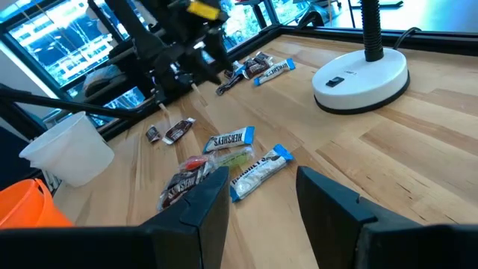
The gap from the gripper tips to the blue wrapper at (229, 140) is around 28cm.
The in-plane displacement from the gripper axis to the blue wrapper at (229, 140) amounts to 3cm to the left and 9cm down.
